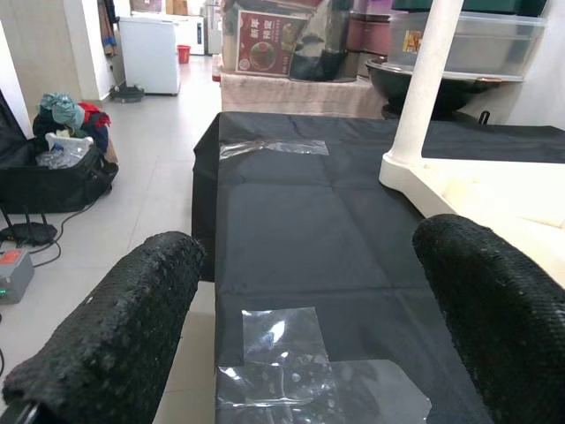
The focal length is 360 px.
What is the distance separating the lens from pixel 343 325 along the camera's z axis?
0.259 m

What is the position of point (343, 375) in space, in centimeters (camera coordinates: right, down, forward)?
(3.8, 10.5, 22.5)

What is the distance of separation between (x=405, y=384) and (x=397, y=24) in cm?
103.3

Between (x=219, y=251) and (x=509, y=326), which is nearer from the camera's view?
(x=509, y=326)

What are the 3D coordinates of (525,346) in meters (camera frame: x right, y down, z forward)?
(0.042, 0.024, 0.062)

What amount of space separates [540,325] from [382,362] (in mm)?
193

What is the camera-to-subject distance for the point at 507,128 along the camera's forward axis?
766 mm

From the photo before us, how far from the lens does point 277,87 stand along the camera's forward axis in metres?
1.143

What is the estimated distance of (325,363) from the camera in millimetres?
231

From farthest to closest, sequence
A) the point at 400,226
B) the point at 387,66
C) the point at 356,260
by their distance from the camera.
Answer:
the point at 387,66 → the point at 400,226 → the point at 356,260

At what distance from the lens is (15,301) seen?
113.6 centimetres

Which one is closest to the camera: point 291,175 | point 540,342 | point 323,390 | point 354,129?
point 540,342

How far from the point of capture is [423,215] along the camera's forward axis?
398mm

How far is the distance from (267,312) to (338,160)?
31.8 cm

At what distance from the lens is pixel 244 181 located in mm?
448

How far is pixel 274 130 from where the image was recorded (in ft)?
2.086

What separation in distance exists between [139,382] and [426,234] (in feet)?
0.252

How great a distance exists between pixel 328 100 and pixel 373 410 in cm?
108.7

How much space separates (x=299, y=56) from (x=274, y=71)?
94 mm

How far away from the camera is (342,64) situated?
1201mm

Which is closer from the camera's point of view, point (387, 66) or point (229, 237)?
point (229, 237)

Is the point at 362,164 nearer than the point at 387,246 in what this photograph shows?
No

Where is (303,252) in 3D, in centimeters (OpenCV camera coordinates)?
(1.8, 4.0, 33.2)
